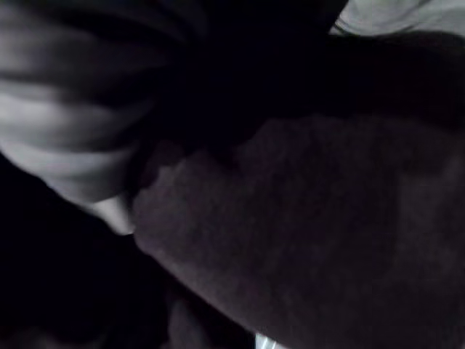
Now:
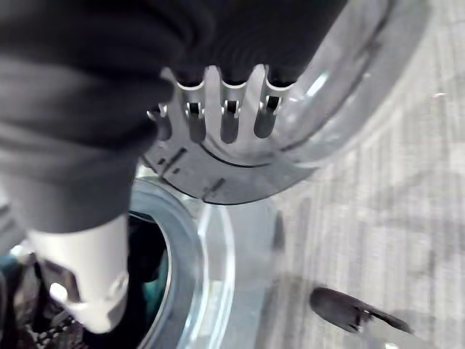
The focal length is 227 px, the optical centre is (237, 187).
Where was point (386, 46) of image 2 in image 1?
moved
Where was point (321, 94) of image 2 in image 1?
moved
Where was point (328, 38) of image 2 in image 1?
moved
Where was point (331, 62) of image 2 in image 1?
moved
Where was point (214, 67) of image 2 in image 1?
moved
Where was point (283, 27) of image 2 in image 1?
on the gripper
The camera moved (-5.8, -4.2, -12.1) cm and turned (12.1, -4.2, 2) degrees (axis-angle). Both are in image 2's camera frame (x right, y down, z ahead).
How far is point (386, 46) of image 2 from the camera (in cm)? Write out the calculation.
Match in image 1: it moved, so can't triangulate
Depth by eye ≈ 4.3 cm
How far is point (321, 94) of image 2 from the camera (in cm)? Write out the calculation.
Match in image 1: it moved, so can't triangulate
Depth by eye ≈ 5.7 cm
